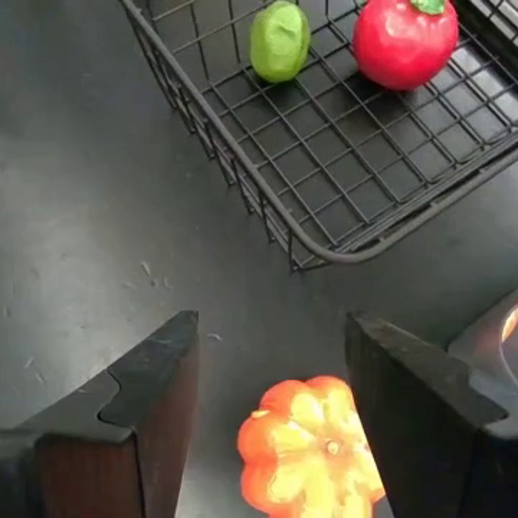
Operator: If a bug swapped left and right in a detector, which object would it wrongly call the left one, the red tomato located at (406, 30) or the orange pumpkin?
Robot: the red tomato
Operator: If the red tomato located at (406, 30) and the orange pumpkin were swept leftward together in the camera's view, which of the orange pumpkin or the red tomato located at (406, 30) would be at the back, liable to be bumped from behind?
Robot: the red tomato
